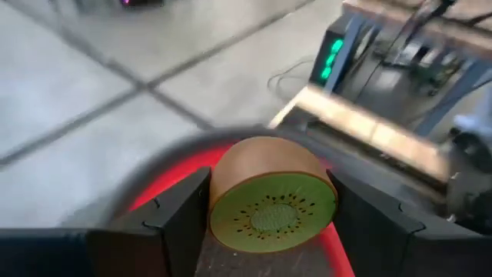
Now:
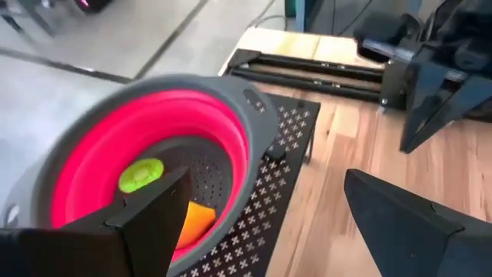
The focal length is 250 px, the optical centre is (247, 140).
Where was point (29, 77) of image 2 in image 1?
[41, 42]
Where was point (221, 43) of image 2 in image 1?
[243, 81]
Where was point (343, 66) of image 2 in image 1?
[404, 165]
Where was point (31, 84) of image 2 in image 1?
[40, 49]
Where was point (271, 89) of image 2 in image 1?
hidden
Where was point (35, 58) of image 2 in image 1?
[56, 28]
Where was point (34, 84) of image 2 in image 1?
[43, 50]
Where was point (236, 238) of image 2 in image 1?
out of view
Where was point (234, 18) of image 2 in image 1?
[261, 63]
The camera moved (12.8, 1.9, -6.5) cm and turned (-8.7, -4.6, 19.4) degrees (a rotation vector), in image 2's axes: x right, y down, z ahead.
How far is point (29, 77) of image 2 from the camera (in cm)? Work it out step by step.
Same point in image 1: (41, 42)
Lens distortion: small
With the camera's turn undone = (41, 42) rotated by (8.7, 4.6, -19.4) degrees = (37, 76)
Shift in x = 37 - 29 = 8 px, too small to triangulate
Depth by eye ~ 219.7 cm
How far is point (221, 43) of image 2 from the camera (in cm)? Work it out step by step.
Same point in image 1: (243, 81)
Lens distortion: small
With the camera's turn undone = (243, 81) rotated by (8.7, 4.6, -19.4) degrees = (236, 41)
Shift in x = 236 - 221 = 15 px
Pixels from centre = 236 - 247 = -11 px
Depth = (focal length * move right - pixels from centre * move ahead) / shift = (250 * 12.8 - (-11) * (-6.5)) / 15 = (3200 - 71.5) / 15 = 3128.5 / 15 = 208.6 cm
